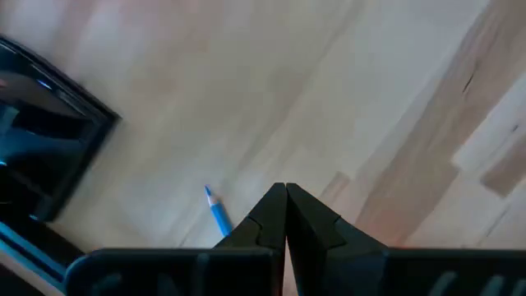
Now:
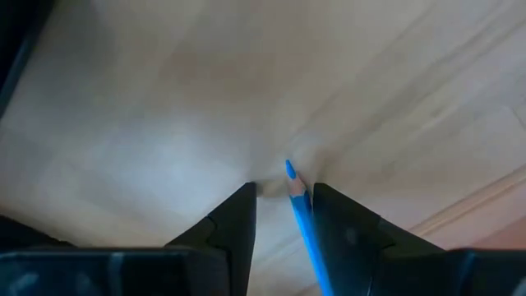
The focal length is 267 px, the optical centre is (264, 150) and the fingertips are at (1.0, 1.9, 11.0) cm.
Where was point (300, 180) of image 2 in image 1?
[214, 196]
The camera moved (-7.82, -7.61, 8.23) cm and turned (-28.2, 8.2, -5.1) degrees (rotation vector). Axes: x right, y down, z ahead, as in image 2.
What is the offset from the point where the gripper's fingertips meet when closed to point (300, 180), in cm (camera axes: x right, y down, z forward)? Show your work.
Match in image 1: (214, 196)
Lens distortion: small
Corrected for the turn = (214, 196) rotated by (28.2, -8.2, 5.1) degrees = (171, 53)
Shift in x = 171 - 300 = -129 px
Pixels from centre = 171 - 264 = -93 px
Depth = (focal length · move right - pixels from centre · move ahead) / shift = (267 · (-7.82) - (-93) · 8.23) / (-129) = (-2087.94 - (-765.39)) / (-129) = -1322.55 / (-129) = 10.3 cm
Right of the camera = (x - centre x) · depth / focal length = (300 - 264) · 10.3 / 267 = 1.4 cm
Down from the camera = (y - centre y) · depth / focal length = (180 - 150) · 10.3 / 267 = 1.2 cm
From the fingertips = (right, down, depth) - fingertips = (1.4, 1.2, 10.3) - (1.0, 1.9, 11.0) = (0.4, -0.7, -0.7) cm
Between the fingers? yes
